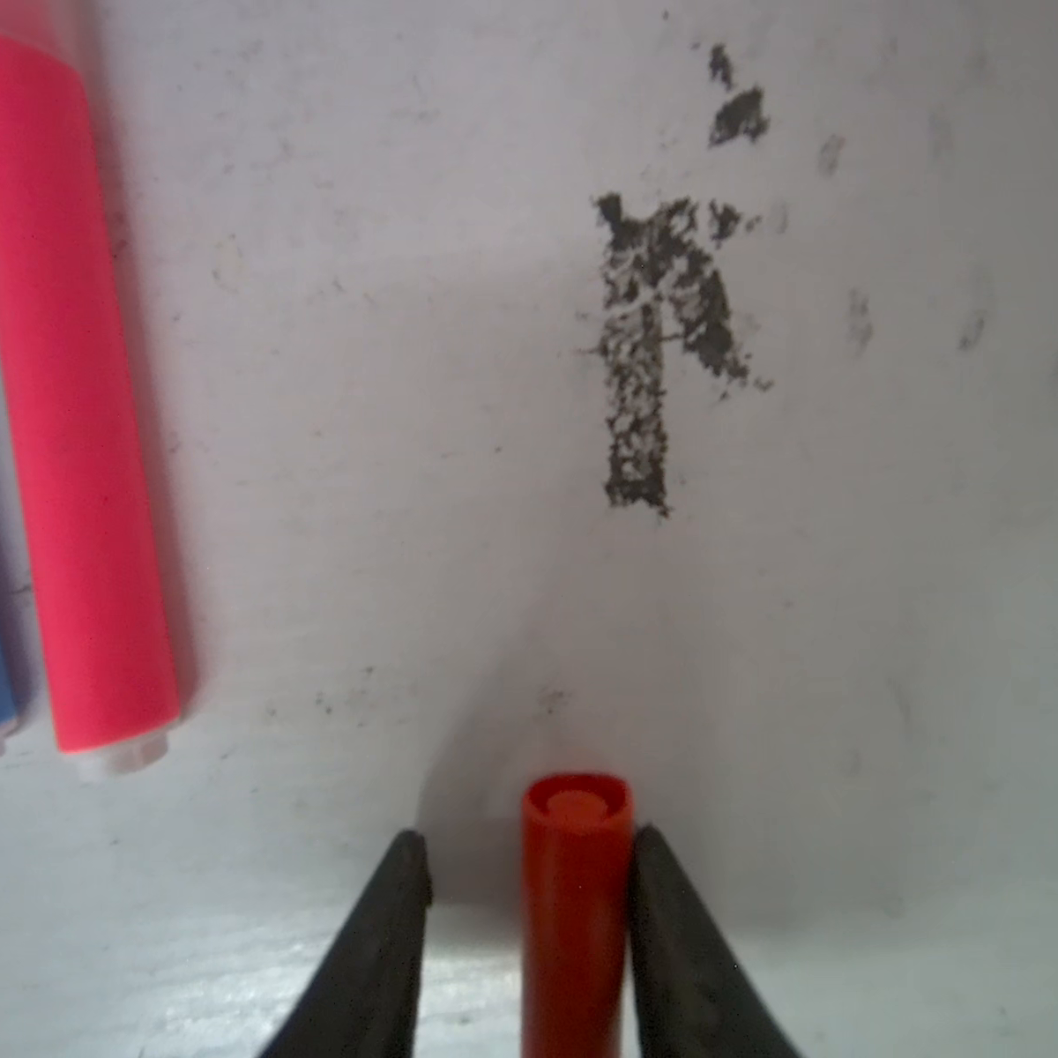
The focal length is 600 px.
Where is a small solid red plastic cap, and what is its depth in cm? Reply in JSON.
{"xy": [575, 809], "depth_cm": 8.9}
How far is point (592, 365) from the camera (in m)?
0.094
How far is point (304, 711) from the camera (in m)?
0.096
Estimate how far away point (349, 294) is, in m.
0.093
